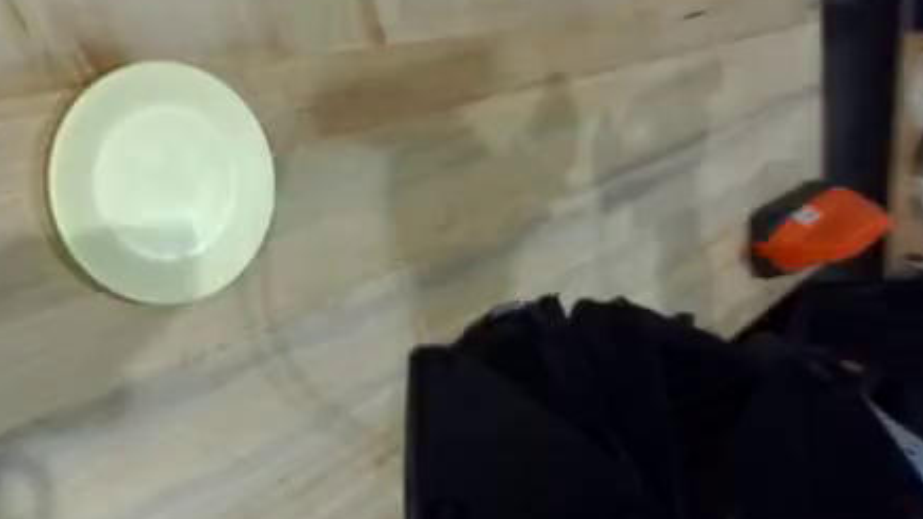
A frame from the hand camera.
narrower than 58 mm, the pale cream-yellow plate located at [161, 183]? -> No.
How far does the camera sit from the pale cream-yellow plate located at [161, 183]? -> Looks like 37.0 cm.
